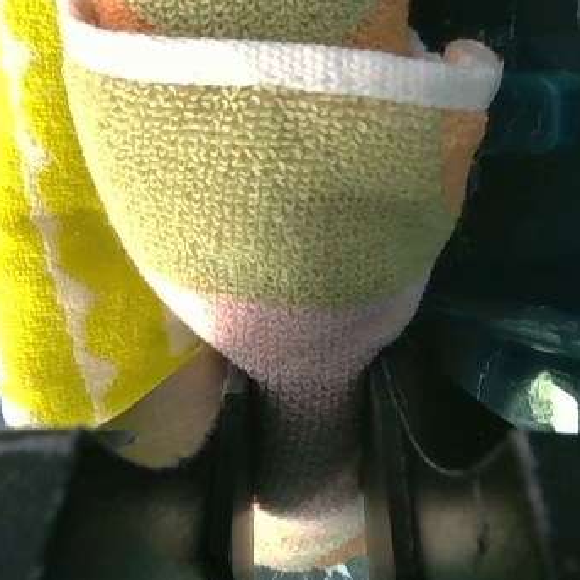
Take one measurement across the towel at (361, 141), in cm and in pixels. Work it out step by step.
Physical span ≈ 5.8 cm
Edge pixels: (122, 238), (497, 87)
Apparent span = √((497 - 122)² + (238 - 87)²) = 404 px
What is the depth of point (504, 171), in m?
0.13
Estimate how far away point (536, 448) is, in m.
0.04
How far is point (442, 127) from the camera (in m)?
0.09
